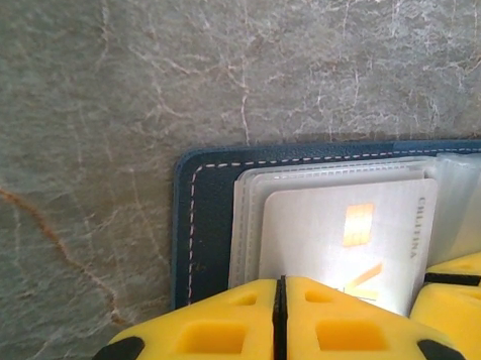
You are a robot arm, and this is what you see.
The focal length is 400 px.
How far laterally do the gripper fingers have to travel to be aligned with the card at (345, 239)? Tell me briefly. Something like 1.7 cm to the right.
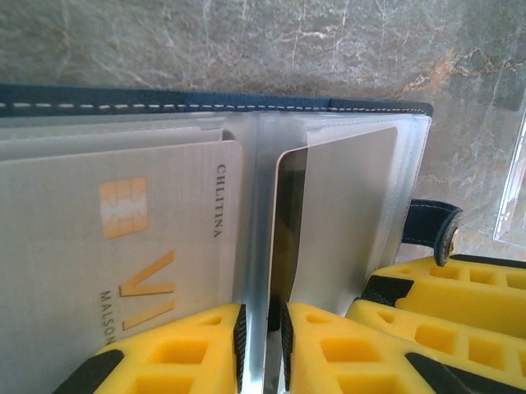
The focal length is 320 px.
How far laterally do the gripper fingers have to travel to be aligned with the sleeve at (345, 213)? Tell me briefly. Something like 2.5 cm to the right.
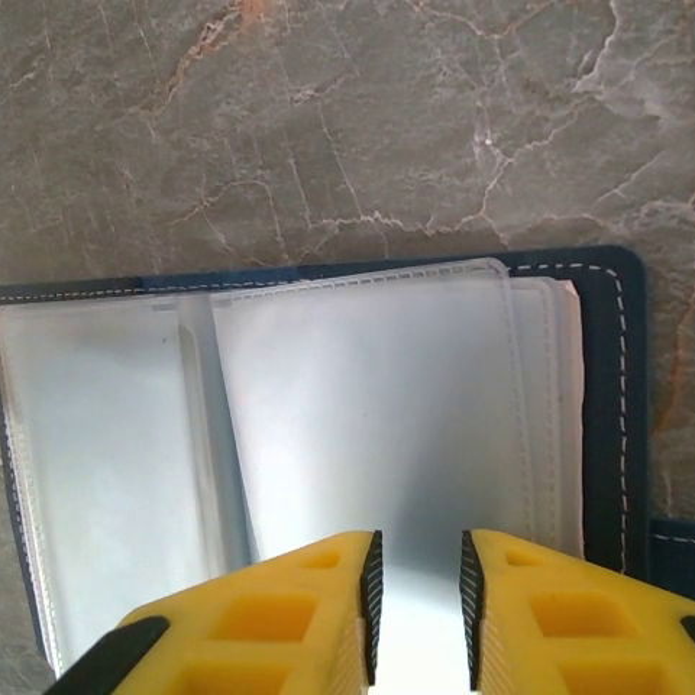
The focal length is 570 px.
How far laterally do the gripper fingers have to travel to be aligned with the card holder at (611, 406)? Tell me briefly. Something like 2.8 cm to the right.
